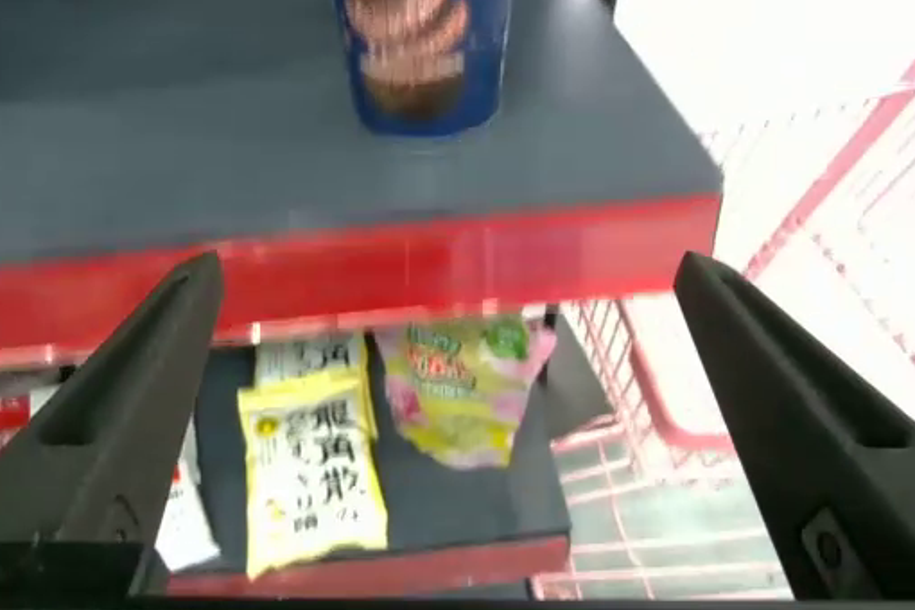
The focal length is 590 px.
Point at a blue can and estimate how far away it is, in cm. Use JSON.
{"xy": [422, 42], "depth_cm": 21.4}
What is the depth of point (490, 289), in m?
0.230
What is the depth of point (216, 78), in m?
0.298
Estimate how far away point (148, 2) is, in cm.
36.3
